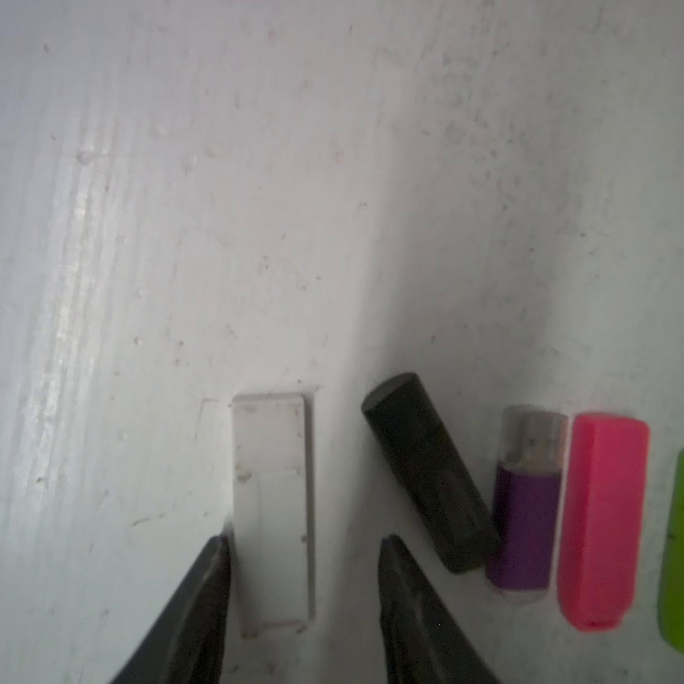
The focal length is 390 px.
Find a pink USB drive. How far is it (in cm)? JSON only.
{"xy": [610, 445], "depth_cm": 10.6}
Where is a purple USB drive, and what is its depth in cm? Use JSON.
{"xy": [533, 431], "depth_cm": 10.4}
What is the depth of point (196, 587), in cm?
7.5
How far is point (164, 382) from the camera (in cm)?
9.5
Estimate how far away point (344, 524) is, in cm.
10.4
